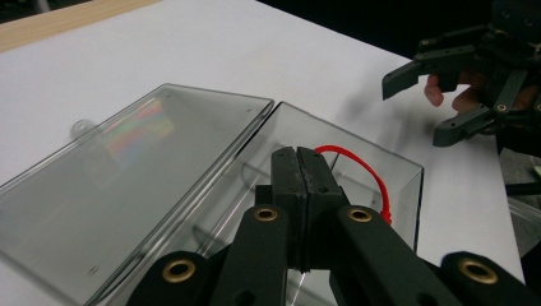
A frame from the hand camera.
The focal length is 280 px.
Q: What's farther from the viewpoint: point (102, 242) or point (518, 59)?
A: point (518, 59)
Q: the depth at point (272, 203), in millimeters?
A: about 88 millimeters
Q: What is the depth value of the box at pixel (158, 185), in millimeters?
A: about 206 millimeters
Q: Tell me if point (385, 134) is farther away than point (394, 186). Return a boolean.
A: true
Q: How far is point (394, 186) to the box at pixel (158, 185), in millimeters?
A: about 189 millimeters
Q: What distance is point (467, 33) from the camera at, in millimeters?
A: about 250 millimeters
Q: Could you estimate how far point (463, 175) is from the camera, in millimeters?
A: about 281 millimeters
